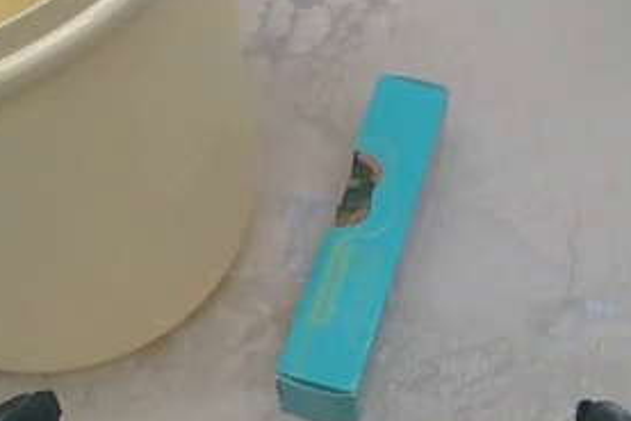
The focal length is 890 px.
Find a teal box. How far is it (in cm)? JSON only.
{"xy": [345, 299], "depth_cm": 42.5}
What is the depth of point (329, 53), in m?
0.564
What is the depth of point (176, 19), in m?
0.299
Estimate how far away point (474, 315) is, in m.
0.474
